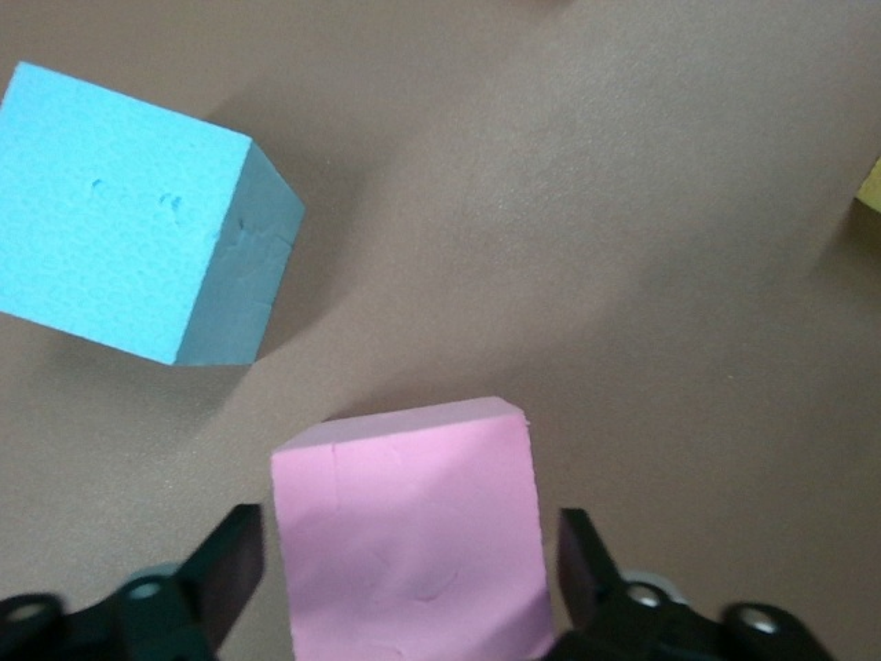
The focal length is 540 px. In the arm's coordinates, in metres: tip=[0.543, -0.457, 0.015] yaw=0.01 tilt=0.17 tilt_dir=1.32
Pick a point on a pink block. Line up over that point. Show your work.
Pink block: at (406, 532)
Going straight down, the gripper lands at: (411, 538)
Offset right in the image ≈ 0.000 m
Offset up in the image ≈ 0.012 m
Image right, in the arm's axes = (cos(yaw), sin(yaw)) = (cos(0.01), sin(0.01)) = (1.000, 0.010)
Image up, in the arm's axes = (-sin(yaw), cos(yaw)) = (-0.010, 1.000)
Move = offset right · image right + offset up · image up = 0.000 · (1.000, 0.010) + 0.012 · (-0.010, 1.000) = (0.000, 0.012) m
Target = tip + move = (0.543, -0.457) + (0.000, 0.012) = (0.543, -0.445) m
Length of the move = √(0.000² + 0.012²) = 0.012 m
Already lined up (within 0.02 m)? 0.012 < 0.02, so yes
